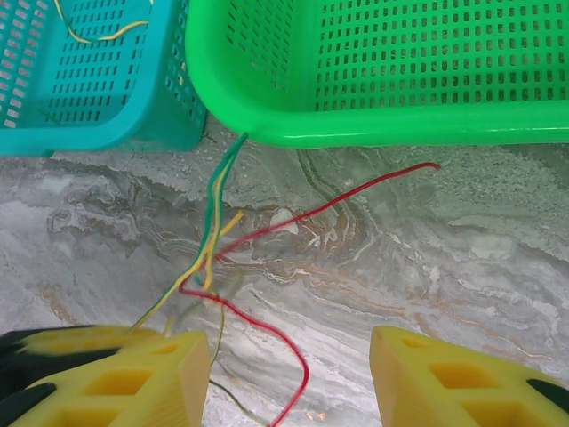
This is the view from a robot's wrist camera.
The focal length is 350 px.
extra camera distance point <116, 310> compared to point <436, 28>: 3.8 centimeters
direct distance point <398, 190>–point <343, 57>: 10.7 centimeters
point <525, 118> z distance from camera: 12.5 centimeters
